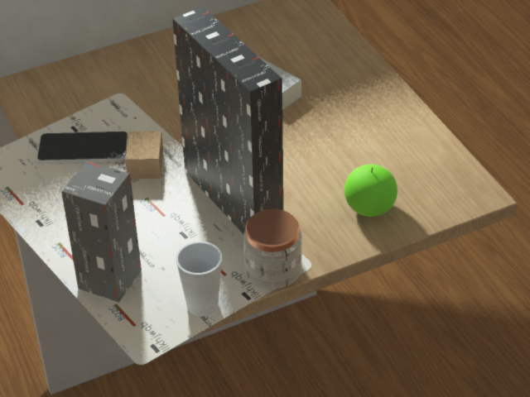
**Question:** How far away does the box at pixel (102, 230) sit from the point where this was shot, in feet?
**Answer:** I'd say 6.1 feet.

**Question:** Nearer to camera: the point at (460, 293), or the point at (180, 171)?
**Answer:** It's the point at (180, 171).

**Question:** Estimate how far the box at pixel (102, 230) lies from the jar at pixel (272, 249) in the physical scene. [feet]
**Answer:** About 0.8 feet apart.

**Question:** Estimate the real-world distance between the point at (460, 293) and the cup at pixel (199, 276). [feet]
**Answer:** Looks like 4.7 feet.

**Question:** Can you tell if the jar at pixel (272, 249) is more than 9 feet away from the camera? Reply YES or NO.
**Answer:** NO.

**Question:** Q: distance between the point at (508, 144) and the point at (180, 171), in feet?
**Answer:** Straight line: 5.3 feet.

